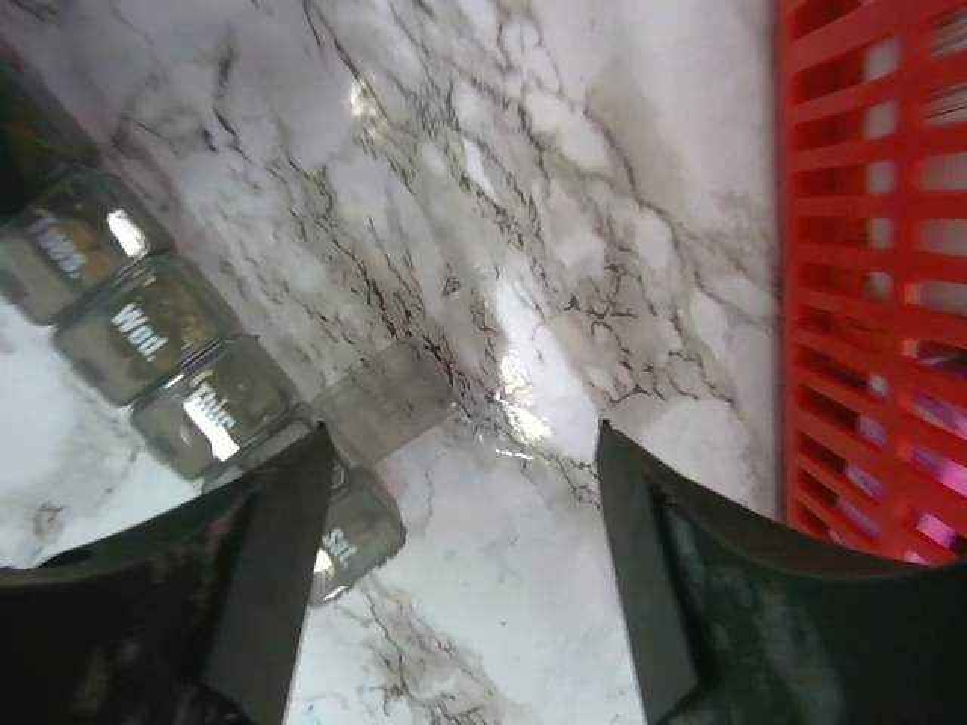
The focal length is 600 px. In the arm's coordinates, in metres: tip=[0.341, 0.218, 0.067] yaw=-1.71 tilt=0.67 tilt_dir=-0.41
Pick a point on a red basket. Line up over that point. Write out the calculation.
Red basket: at (874, 68)
Where the gripper would land: (435, 385)
Offset right in the image ≈ 0.109 m
Offset up in the image ≈ 0.092 m
Image right, in the arm's axes = (cos(yaw), sin(yaw)) = (cos(-1.71), sin(-1.71)) = (-0.139, -0.990)
Image up, in the arm's axes = (-sin(yaw), cos(yaw)) = (0.990, -0.139)
Move = offset right × image right + offset up × image up = 0.109 × (-0.139, -0.990) + 0.092 × (0.990, -0.139) = (0.076, -0.121) m
New position = tip + move = (0.341, 0.218) + (0.076, -0.121) = (0.417, 0.097) m
Length of the move = √(0.076² + (-0.121)²) = 0.143 m
Lined up to begin with (within 0.02 m)? 0.143 ≥ 0.02, so no
